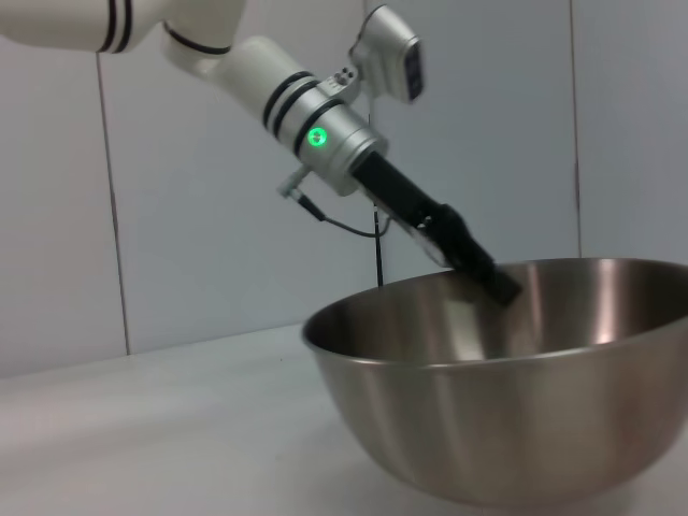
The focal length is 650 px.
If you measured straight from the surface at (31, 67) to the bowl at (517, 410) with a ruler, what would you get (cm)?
About 71.5 centimetres apart.
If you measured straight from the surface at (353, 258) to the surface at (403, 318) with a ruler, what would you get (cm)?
About 54.0 centimetres apart.
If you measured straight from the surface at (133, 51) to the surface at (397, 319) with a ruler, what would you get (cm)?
About 54.7 centimetres apart.
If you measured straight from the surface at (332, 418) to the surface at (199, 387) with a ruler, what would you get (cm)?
About 18.9 centimetres apart.
